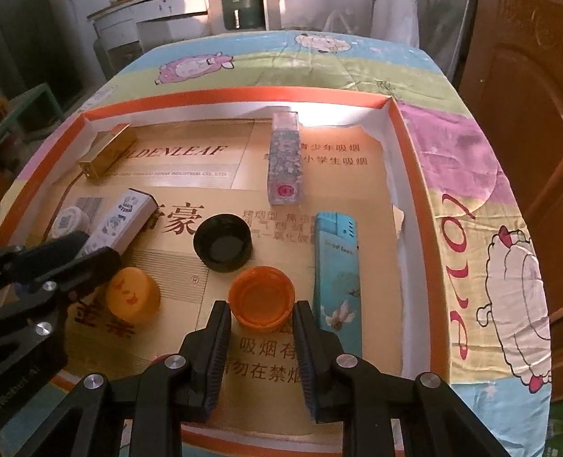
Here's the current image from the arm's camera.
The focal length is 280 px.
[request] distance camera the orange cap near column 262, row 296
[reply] 12.7 centimetres
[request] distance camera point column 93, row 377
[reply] 5.9 centimetres
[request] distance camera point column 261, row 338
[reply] 12.4 centimetres
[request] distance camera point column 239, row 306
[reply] 12.3 centimetres
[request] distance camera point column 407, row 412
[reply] 6.3 centimetres
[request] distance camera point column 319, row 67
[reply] 29.4 centimetres
